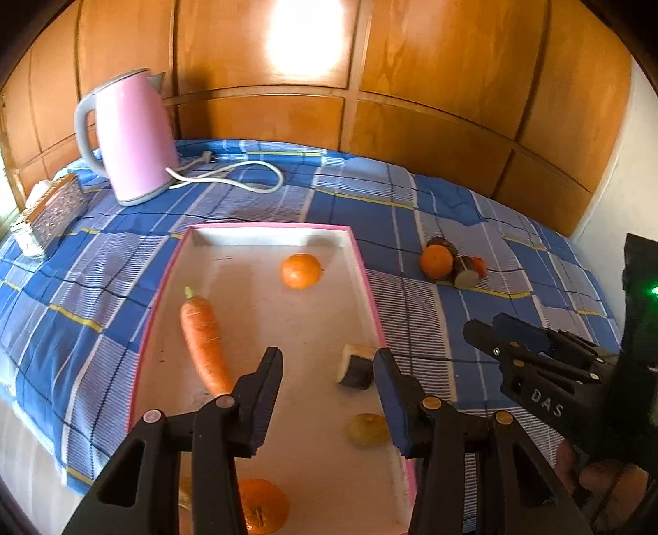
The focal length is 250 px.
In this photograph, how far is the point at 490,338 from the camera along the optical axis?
135 mm

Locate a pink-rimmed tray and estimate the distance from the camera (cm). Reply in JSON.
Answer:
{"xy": [366, 284], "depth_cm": 22.6}

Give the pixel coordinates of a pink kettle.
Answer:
(128, 136)

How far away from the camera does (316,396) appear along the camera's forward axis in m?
0.178

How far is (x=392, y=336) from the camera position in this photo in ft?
0.736

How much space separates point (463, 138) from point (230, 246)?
1.624 ft

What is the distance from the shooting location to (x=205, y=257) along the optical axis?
25.7cm

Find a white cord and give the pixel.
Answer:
[236, 183]

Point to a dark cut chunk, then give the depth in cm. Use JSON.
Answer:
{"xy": [356, 366], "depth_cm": 16.8}

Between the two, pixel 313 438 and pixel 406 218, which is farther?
pixel 406 218

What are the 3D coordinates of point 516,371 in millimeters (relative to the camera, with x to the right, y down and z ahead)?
(91, 40, 92)

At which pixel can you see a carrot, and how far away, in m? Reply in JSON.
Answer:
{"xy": [202, 338], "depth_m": 0.168}

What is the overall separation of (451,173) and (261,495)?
60.6 centimetres

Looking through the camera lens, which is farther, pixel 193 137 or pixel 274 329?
pixel 193 137

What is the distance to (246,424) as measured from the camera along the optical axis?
6.9cm

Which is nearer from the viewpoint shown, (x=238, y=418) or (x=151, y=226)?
(x=238, y=418)

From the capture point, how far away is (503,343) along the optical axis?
0.125 metres

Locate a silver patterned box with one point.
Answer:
[49, 214]

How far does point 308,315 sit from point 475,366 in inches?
6.76

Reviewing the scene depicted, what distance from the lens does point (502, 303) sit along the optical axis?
0.903 feet

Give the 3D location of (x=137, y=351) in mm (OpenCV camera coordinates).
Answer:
(-175, 59, 180)

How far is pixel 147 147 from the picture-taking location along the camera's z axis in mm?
287

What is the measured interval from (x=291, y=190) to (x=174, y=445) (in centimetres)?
36.9
